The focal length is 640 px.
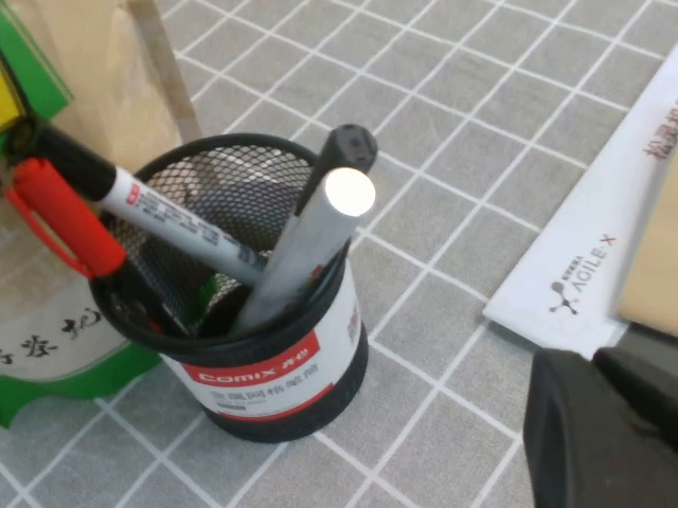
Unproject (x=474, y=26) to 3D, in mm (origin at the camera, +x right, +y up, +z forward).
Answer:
(89, 149, 408)

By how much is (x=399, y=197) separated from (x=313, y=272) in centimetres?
15.3

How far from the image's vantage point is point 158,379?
0.304 metres

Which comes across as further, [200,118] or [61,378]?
[200,118]

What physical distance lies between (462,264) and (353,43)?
0.182 m

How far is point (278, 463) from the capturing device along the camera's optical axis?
0.896 feet

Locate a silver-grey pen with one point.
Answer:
[302,249]

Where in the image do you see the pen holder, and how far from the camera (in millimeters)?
(266, 370), 221 millimeters

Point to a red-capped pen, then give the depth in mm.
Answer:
(64,217), 187 mm

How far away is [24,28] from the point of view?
19.0 centimetres

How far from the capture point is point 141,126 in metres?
0.246

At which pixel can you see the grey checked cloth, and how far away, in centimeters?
[477, 159], 34.7 centimeters

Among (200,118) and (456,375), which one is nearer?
(456,375)

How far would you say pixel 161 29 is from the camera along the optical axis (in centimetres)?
24.5

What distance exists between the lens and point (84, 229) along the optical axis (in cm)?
19.2

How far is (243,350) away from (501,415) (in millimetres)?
123

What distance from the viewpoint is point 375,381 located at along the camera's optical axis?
0.938 ft

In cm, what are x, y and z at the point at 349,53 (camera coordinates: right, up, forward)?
(1.1, 13.4, 41.1)

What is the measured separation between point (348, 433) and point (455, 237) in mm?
112

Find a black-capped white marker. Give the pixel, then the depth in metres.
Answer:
(175, 217), 0.230 metres

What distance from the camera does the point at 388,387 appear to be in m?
0.283

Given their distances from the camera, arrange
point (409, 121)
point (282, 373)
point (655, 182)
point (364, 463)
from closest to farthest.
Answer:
point (282, 373) → point (364, 463) → point (655, 182) → point (409, 121)
